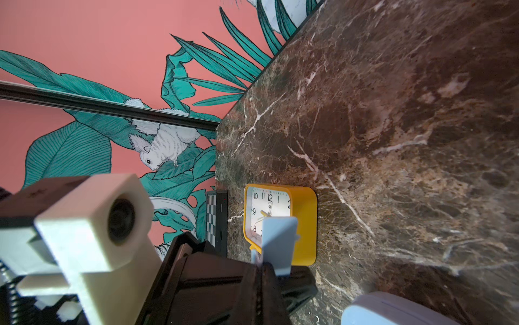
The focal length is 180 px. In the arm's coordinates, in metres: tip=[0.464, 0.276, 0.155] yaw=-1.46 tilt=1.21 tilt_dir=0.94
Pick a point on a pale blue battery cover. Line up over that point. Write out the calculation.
Pale blue battery cover: at (278, 243)
Where the gripper would land: (258, 271)
Error right in the image ~ 0.010 m
Error up in the image ~ 0.014 m
Image right, in the arm's axes = (cos(yaw), sin(yaw)) = (cos(-1.46), sin(-1.46)) = (0.111, -0.994)
Image up, in the arm's axes = (-sin(yaw), cos(yaw)) = (0.994, 0.111)
Move = error right * image right + error up * image up = 0.010 * (0.111, -0.994) + 0.014 * (0.994, 0.111) = (0.015, -0.008) m
Target = tip + move = (0.464, 0.276) + (0.015, -0.008) = (0.479, 0.268) m
Length of the move = sqrt(0.015**2 + (-0.008)**2) = 0.017 m
Lined up already (within 0.02 m)? 0.017 < 0.02, so yes
